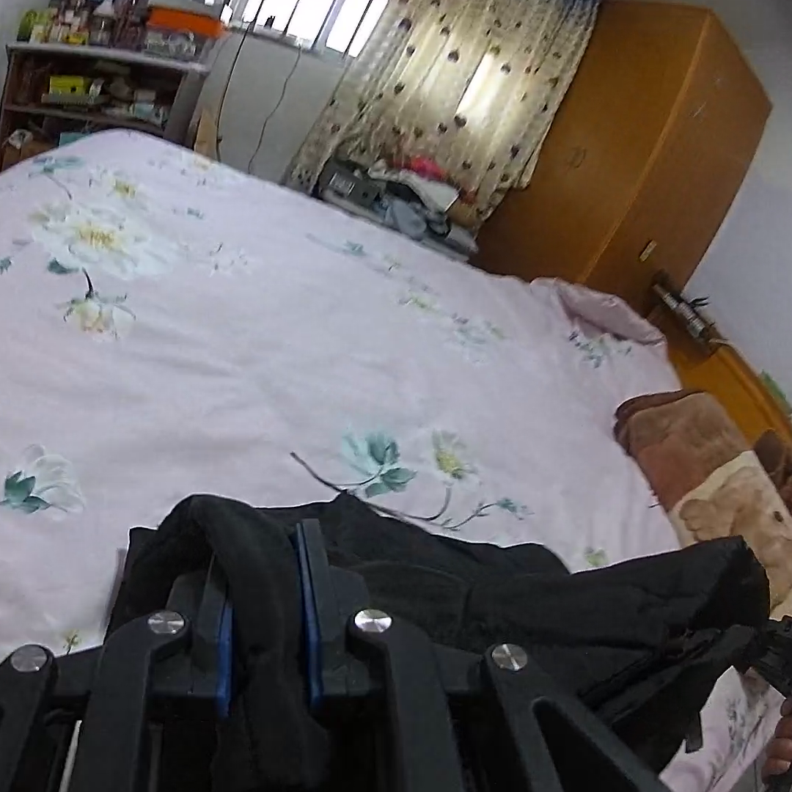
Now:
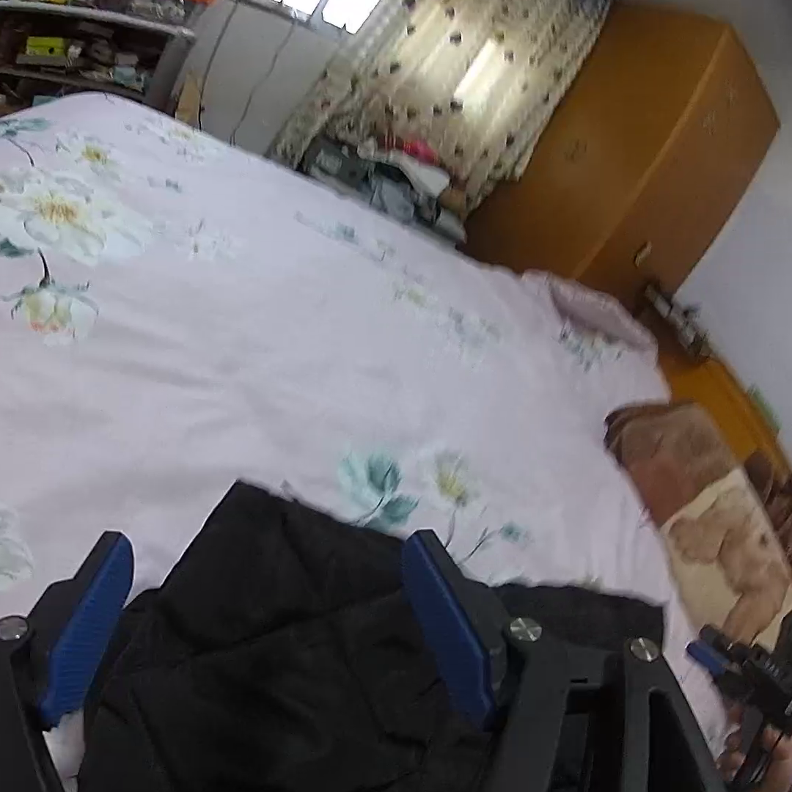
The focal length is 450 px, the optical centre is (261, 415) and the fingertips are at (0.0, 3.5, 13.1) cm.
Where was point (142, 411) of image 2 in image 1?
[174, 393]
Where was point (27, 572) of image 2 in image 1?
[79, 508]
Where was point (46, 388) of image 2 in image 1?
[94, 374]
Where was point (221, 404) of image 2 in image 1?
[240, 389]
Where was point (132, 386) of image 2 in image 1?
[165, 374]
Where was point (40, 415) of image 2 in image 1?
[90, 394]
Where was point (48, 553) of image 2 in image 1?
[98, 494]
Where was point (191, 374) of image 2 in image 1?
[215, 366]
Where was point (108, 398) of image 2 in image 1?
[146, 383]
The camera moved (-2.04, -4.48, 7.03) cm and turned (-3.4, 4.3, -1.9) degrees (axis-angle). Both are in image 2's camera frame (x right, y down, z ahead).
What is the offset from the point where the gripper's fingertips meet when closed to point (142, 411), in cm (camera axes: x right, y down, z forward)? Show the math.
Same point in image 1: (174, 393)
Lens distortion: small
Corrected for the turn = (174, 393) rotated by (3.4, -4.3, 1.9) degrees = (139, 362)
Shift in y = 362 - 411 = -49 px
Pixels from centre = 362 - 415 = -53 px
Depth = (focal length * move down - pixels from centre * move ahead) / shift = (450 * (-4.48) - (-53) * 7.03) / (-49) = (-2016 - (-372.59)) / (-49) = -1643.41 / (-49) = 33.5 cm
Right of the camera: about -9.0 cm
Down from the camera: about -0.3 cm
Offset = (right, down, depth) - fingertips = (-9.0, -0.3, 33.5) - (0.0, 3.5, 13.1) = (-9.0, -3.8, 20.4) cm
Between the fingers? no
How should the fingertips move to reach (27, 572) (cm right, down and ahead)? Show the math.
Same point in image 1: (79, 508)
Lens distortion: too large to triangulate
Estimated depth: about 21.6 cm
Right of the camera: about -13.1 cm
Down from the camera: about 8.8 cm
Offset = (right, down, depth) - fingertips = (-13.1, 8.8, 21.6) - (0.0, 3.5, 13.1) = (-13.1, 5.3, 8.5) cm
Between the fingers? no
